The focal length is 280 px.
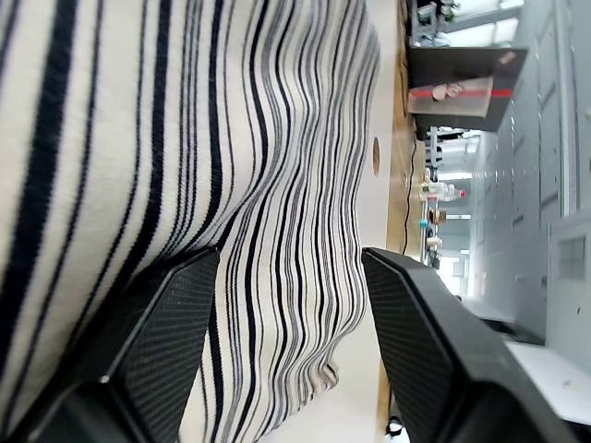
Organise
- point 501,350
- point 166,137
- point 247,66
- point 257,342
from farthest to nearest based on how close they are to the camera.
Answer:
1. point 257,342
2. point 247,66
3. point 166,137
4. point 501,350

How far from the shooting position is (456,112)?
70.1cm

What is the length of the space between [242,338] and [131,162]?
0.079m

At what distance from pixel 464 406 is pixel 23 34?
0.113 meters

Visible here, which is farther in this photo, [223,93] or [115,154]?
[223,93]

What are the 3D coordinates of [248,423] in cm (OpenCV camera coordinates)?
(-1.9, 8.0, 12.2)

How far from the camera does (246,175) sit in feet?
0.326

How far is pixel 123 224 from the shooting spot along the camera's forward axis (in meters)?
0.069

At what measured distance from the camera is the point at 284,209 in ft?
0.451

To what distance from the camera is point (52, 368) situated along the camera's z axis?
0.201 feet

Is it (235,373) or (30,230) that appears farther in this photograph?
(235,373)

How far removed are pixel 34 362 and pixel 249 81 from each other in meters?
0.099

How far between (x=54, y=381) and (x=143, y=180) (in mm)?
47

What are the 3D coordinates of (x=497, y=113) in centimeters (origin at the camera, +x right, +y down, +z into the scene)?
(50.8, -31.0, 69.7)

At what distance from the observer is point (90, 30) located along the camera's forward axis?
6.3 centimetres

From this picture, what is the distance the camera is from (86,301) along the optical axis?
6.4 centimetres

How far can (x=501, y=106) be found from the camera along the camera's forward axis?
67.2 cm

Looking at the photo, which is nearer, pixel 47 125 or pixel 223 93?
pixel 47 125

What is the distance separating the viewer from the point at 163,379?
0.066m

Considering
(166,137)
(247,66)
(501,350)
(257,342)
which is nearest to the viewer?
(501,350)

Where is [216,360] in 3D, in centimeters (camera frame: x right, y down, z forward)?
(-2.8, 4.5, 10.4)

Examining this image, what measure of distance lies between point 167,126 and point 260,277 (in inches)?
2.80

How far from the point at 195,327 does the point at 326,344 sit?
12.5 cm
